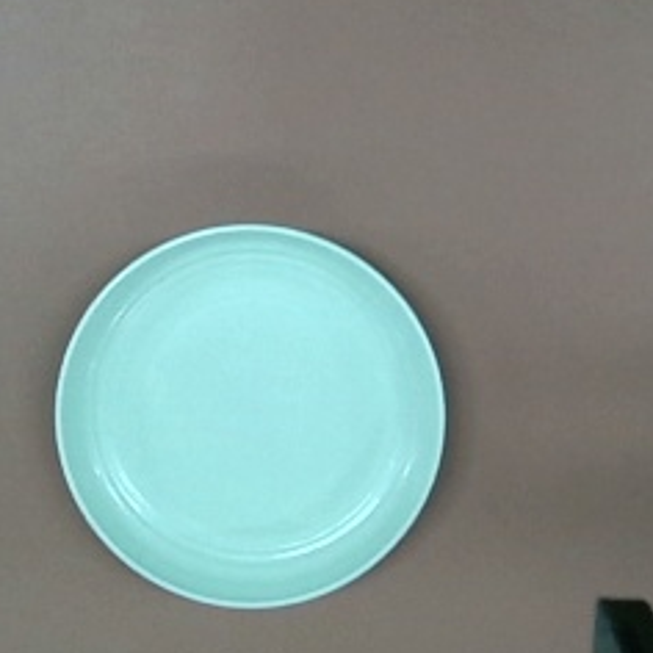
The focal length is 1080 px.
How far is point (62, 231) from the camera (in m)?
0.566
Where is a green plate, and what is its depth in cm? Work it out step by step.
Position in the image: (250, 416)
Edges: (113, 279), (389, 555)
Size in the image = sqrt((389 - 113)^2 + (555 - 279)^2) = 390 px
True size: about 20.1 cm
Depth = focal length * true size / size in the image = 1080 * 20.1 / 390 = 55.7 cm
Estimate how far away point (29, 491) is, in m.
0.576
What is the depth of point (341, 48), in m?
0.560
